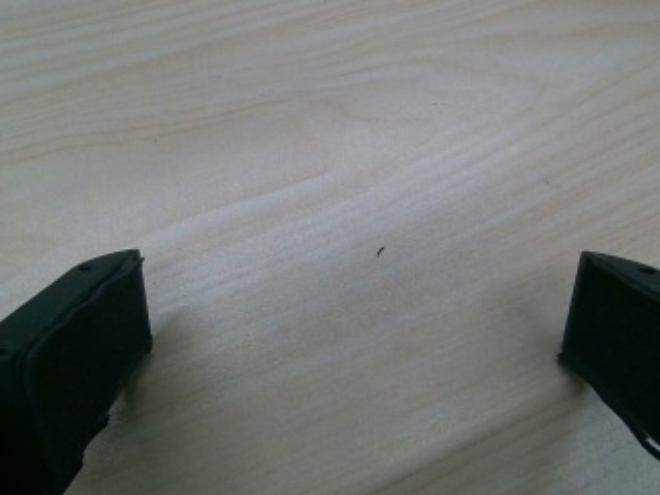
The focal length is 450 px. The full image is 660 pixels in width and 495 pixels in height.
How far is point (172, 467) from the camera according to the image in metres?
0.087

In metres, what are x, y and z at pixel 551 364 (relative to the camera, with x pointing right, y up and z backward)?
(0.048, -0.025, -0.098)

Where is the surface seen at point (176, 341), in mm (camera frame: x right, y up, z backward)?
(-34, -21, -98)

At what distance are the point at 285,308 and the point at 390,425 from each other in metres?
0.034

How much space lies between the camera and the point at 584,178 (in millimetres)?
120

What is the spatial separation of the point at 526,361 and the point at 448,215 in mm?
39

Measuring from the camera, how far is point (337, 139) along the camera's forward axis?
0.408 ft

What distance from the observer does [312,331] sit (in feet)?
0.329

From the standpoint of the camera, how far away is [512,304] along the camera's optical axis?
10.4cm

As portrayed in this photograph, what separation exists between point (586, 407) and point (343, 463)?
52 millimetres

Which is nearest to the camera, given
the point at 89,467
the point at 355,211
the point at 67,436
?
the point at 67,436

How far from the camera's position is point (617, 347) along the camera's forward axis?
7.7cm

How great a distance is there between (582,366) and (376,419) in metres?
0.042

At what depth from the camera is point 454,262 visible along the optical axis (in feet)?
0.356

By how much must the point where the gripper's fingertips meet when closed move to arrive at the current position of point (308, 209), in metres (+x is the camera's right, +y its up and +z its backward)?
(-0.011, 0.017, 0.000)

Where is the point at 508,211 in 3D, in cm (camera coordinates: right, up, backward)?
(4.5, 0.9, -11.5)

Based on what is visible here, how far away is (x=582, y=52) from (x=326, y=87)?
0.082 m

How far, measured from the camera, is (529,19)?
0.486 ft

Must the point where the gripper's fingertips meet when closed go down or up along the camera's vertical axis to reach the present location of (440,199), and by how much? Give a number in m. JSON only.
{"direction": "up", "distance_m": 0.020}

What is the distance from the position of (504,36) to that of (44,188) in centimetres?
14.4

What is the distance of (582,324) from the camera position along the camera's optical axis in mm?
83

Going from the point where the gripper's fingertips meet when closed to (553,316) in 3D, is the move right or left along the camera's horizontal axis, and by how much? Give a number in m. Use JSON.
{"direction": "right", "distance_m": 0.045}

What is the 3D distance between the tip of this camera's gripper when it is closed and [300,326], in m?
0.021

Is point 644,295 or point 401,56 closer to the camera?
point 644,295

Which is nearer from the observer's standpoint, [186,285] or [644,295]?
[644,295]

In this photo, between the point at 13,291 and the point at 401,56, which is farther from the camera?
the point at 401,56

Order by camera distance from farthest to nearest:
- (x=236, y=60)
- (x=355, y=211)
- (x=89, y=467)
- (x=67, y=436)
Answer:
(x=236, y=60) > (x=355, y=211) > (x=89, y=467) > (x=67, y=436)
